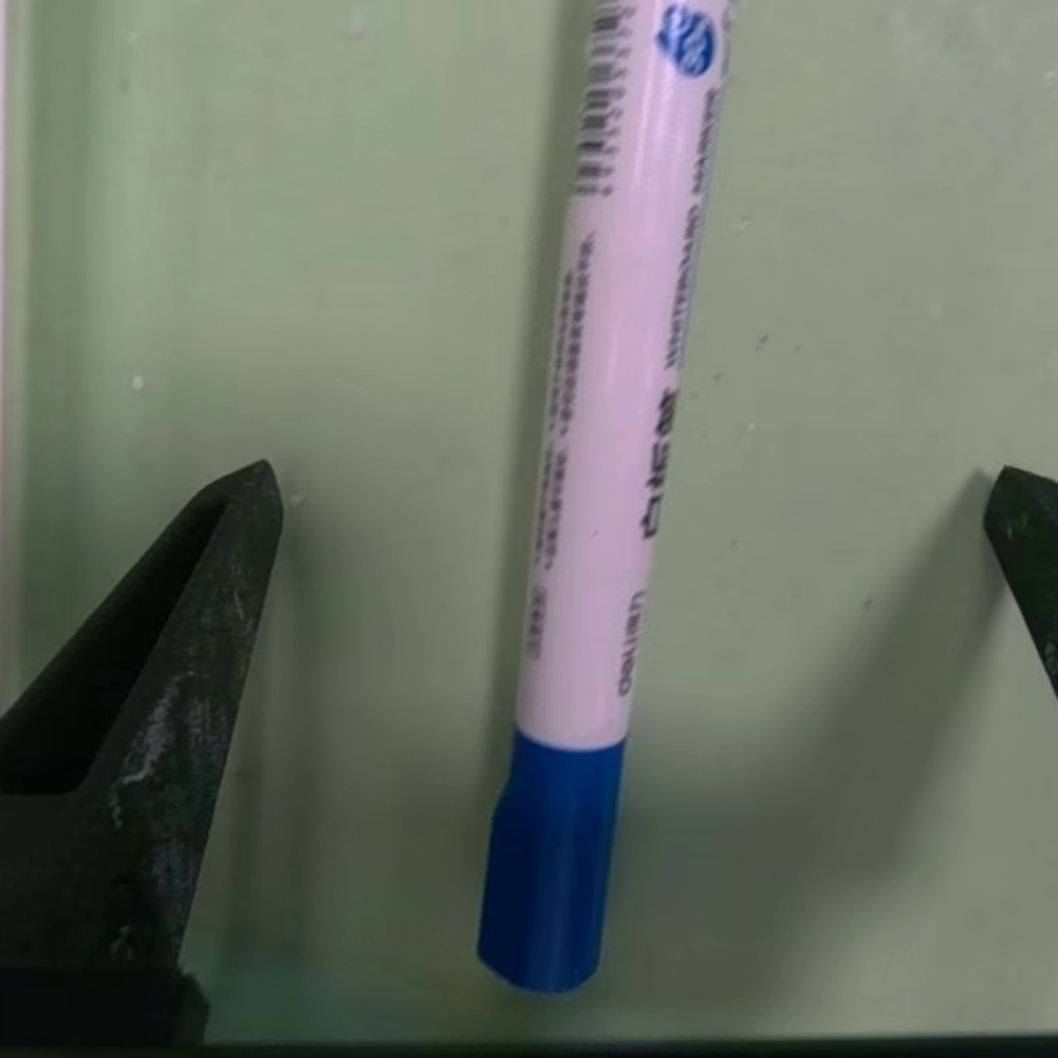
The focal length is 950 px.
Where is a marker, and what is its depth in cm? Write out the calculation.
Position in the image: (613, 441)
Endpoints: (542, 484), (663, 500)
Apparent size = √((663 - 542)² + (500 - 484)²) = 122 px
True size ≈ 1.5 cm
Distance = focal length × true size / apparent size = 950 × 1.5 / 122 = 11.7 cm
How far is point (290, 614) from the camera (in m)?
0.14
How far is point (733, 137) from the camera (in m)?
0.12
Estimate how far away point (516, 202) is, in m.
0.12
